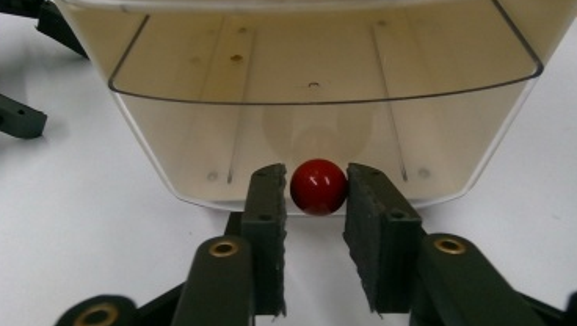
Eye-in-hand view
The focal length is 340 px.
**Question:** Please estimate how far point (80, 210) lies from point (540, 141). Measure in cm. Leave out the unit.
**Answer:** 24.1

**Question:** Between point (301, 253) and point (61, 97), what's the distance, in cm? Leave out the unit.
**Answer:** 19.8

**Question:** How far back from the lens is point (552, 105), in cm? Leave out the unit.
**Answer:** 19.6

